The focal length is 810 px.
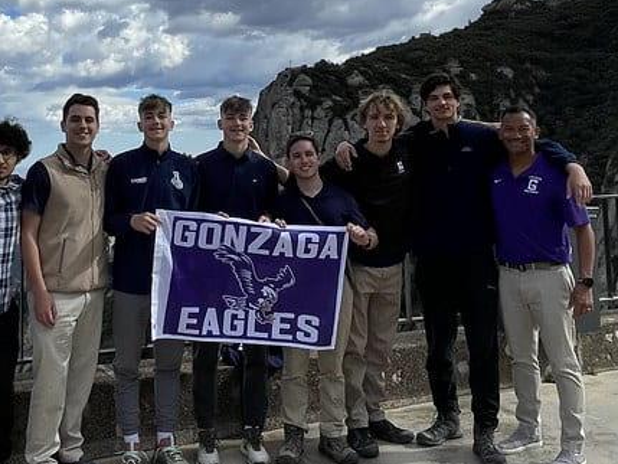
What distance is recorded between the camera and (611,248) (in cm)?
817

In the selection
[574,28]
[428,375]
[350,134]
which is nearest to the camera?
[428,375]

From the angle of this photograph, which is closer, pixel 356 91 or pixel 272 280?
pixel 272 280

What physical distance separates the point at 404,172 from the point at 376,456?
1.74m

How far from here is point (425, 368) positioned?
649 cm

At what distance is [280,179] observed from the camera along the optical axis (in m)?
5.21

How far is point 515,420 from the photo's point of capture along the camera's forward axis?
6.26 metres

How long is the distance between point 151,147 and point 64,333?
3.88ft

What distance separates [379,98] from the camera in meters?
5.14

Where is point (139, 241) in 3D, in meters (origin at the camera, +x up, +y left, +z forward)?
(-0.06, 1.02, 4.83)

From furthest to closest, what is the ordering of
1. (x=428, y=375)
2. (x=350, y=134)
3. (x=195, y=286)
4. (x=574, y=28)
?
(x=574, y=28), (x=350, y=134), (x=428, y=375), (x=195, y=286)

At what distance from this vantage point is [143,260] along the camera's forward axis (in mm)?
4833

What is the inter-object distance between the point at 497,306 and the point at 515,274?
27cm

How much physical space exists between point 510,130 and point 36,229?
2906mm

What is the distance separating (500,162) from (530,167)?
207 mm

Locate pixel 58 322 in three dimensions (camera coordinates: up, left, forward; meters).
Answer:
(-0.50, 1.40, 4.51)

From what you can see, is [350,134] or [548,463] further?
[350,134]

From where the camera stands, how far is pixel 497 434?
233 inches

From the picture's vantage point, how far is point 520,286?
534 centimetres

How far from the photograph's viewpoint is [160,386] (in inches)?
198

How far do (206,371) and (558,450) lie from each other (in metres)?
2.26

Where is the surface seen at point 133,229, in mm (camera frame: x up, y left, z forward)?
(12, 1031, 4719)

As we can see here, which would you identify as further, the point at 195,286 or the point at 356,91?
the point at 356,91
